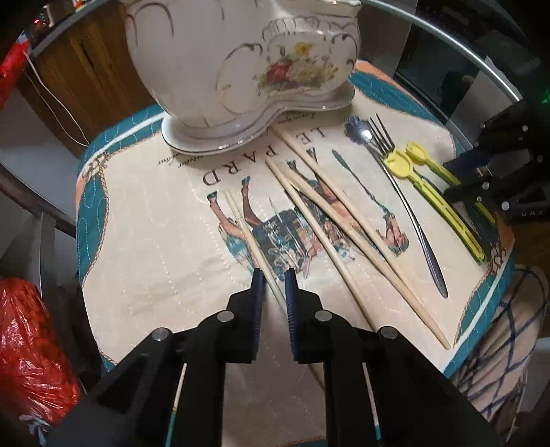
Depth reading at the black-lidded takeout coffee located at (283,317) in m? black-lidded takeout coffee not visible
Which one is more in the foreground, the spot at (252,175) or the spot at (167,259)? the spot at (167,259)
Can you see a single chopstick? yes
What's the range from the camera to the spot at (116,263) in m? 0.129 m
